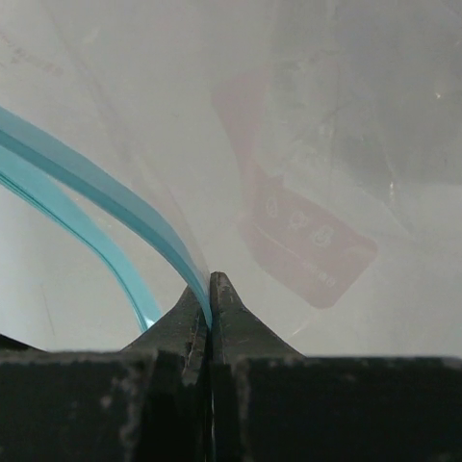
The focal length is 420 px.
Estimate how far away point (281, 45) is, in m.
0.28
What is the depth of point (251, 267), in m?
0.31
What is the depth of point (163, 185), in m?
0.33
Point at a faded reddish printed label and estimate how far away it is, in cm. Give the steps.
Location: (312, 252)
Opposite edges: (214, 93), (342, 295)
Size in pixels = √((342 - 214)² + (295 - 93)²) = 239 px
Physical size ≈ 17.1 cm
Distance from the camera = focal length × physical size / size in pixels = 420 × 17.1 / 239 = 30.1 cm
